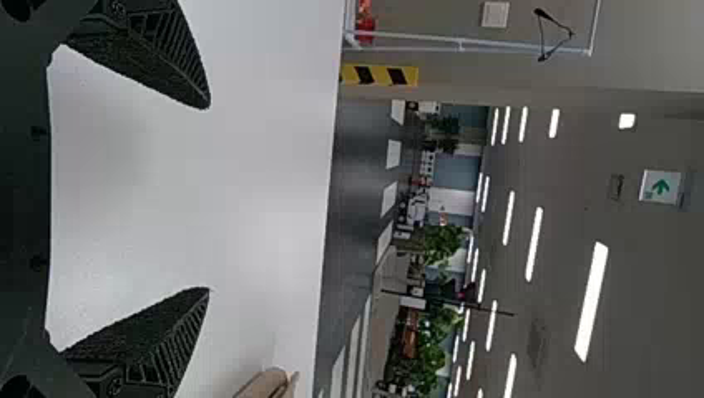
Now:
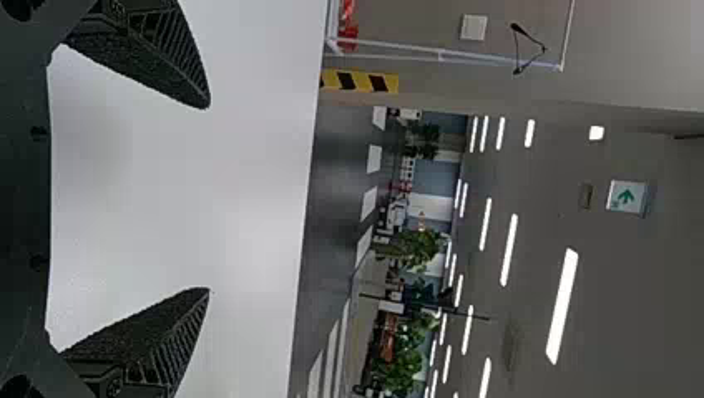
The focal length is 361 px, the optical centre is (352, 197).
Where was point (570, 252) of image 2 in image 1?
[599, 246]
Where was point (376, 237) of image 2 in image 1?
[396, 233]
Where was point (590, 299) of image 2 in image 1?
[621, 294]
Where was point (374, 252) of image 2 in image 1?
[395, 248]
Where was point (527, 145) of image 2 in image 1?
[551, 136]
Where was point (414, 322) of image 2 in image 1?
[436, 318]
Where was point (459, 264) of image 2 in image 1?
[481, 259]
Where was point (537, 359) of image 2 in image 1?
[565, 355]
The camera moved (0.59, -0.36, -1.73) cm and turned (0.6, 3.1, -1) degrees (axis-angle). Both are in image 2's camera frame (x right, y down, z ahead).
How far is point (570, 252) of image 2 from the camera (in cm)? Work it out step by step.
Same point in image 1: (599, 246)
Lens distortion: small
With the camera's turn undone = (599, 246) rotated by (-0.6, -3.1, 1) degrees = (571, 252)
Parallax in x = 571 − 570 = 1 px, too small to triangulate
Depth ≈ 378.5 cm
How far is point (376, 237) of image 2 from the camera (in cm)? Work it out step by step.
Same point in image 1: (396, 233)
Lens distortion: small
With the camera's turn undone = (396, 233) rotated by (-0.6, -3.1, 1) degrees = (376, 237)
Parallax in x = 376 − 376 = 0 px, too small to triangulate
Depth ≈ 945.1 cm
